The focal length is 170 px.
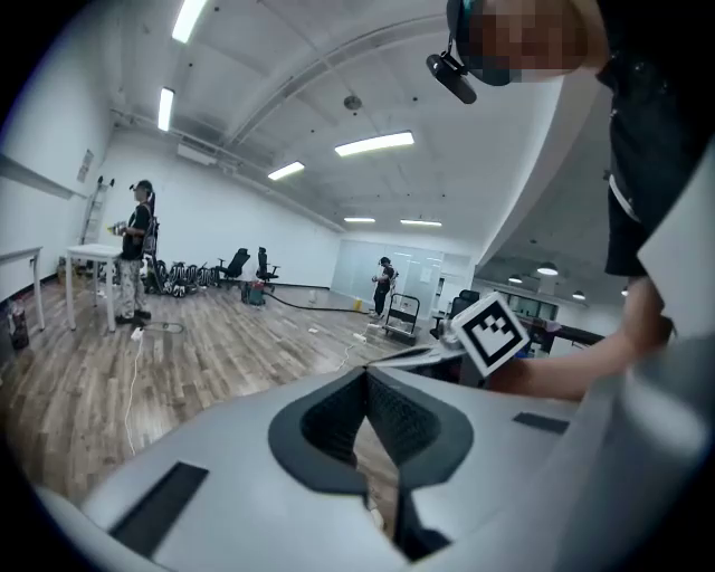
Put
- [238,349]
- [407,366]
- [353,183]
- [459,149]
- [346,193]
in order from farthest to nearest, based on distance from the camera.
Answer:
[346,193] > [353,183] > [459,149] > [238,349] > [407,366]

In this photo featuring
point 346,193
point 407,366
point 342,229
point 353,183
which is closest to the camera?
point 407,366

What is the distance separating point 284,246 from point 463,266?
19.200 feet

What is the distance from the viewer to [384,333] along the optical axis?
10.242ft

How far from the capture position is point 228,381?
3.321 ft

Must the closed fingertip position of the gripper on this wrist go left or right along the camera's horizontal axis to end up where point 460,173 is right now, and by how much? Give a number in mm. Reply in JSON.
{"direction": "right", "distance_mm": 2188}

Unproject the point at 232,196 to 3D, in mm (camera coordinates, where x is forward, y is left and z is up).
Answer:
(3487, 3297, 2304)

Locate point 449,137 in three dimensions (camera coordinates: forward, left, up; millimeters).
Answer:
(2165, -1555, 2542)

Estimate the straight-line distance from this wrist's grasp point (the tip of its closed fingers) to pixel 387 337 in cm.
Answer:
297.1

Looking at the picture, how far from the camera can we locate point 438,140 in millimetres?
2295

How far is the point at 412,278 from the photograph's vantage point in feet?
18.105

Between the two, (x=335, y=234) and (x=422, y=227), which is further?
(x=335, y=234)

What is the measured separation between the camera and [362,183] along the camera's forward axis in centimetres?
437.7

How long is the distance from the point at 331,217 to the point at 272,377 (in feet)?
18.339

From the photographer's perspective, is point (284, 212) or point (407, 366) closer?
point (407, 366)

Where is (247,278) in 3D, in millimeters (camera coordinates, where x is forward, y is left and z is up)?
(4346, 3237, 164)

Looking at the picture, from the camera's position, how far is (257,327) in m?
2.080

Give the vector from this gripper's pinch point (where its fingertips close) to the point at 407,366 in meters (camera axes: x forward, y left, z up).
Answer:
(0.077, -0.049, -0.046)

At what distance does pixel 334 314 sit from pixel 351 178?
3627 mm

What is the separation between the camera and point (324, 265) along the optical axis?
6.599 metres

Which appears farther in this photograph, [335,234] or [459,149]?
[335,234]

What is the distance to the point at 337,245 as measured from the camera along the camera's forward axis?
270.85 inches

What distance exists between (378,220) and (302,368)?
5.789 metres

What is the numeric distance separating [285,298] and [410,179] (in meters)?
4.324

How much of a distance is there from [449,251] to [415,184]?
2.394 m

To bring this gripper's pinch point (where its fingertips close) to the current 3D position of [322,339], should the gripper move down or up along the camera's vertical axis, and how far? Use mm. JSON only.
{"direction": "down", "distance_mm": 722}

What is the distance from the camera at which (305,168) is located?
3.910 m
